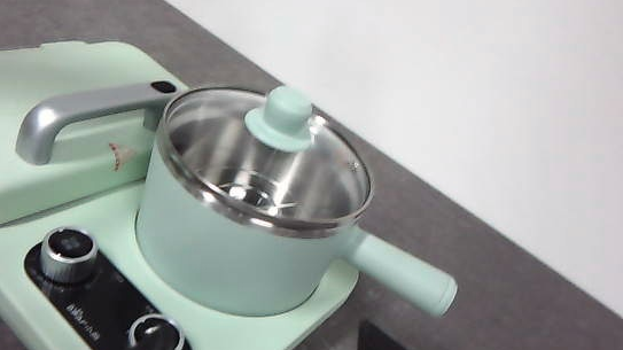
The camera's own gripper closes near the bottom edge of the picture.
How far do I shift left or right to line up with the steamer at (232, 246)?
A. right 2.1cm B. left 2.1cm
Answer: B. left 2.1cm
